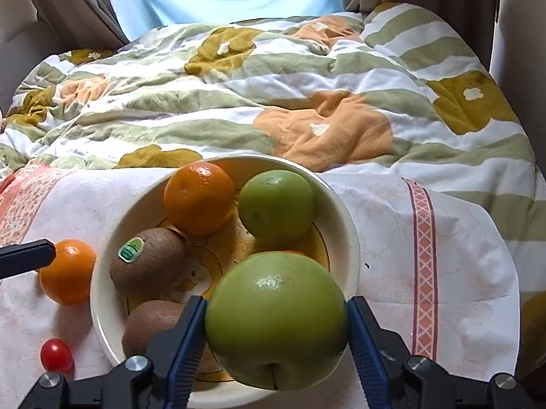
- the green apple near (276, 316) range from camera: 94 mm
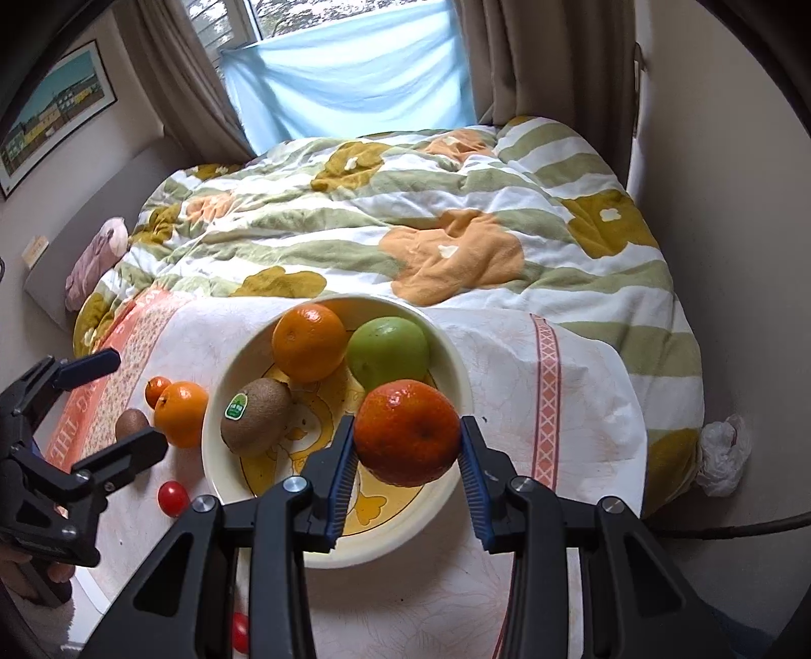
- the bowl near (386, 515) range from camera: 172 mm
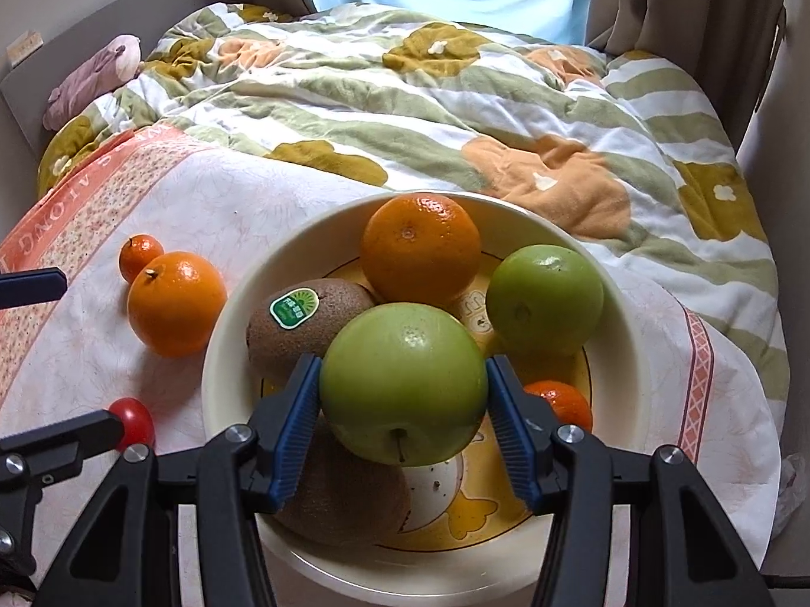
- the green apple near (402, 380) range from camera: 93 mm
